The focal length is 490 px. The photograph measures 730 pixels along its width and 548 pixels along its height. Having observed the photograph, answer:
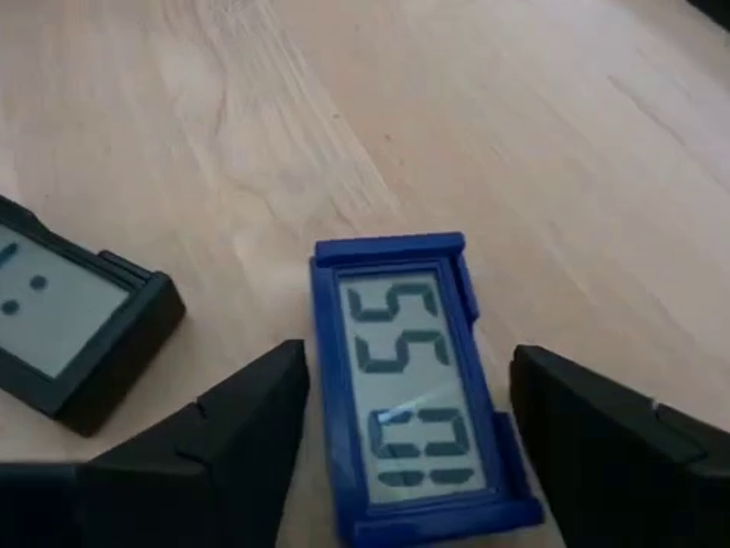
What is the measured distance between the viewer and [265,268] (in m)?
0.106

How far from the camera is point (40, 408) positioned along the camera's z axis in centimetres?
8.0

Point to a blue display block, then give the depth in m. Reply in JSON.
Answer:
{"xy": [415, 381], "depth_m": 0.081}

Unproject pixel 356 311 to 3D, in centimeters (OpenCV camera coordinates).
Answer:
(-0.2, 0.7, 8.6)

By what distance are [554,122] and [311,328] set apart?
9.3cm

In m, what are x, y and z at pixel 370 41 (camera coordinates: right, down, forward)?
(0.002, -0.071, 0.150)

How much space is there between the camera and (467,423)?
79mm

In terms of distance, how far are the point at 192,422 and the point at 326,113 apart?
94mm

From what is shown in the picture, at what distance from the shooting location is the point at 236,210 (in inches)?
4.58

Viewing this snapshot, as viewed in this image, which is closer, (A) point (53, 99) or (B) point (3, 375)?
(B) point (3, 375)

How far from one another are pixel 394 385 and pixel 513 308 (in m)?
0.041

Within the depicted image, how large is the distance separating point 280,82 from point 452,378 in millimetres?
98

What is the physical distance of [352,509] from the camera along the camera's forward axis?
0.070 m

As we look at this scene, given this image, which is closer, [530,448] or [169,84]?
[530,448]

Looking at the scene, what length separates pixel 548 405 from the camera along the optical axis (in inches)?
3.40

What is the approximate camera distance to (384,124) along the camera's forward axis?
0.134 meters

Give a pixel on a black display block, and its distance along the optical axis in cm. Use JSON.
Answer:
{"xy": [20, 312], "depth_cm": 8.8}

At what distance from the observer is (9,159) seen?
4.62 inches

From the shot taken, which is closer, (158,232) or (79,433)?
(79,433)
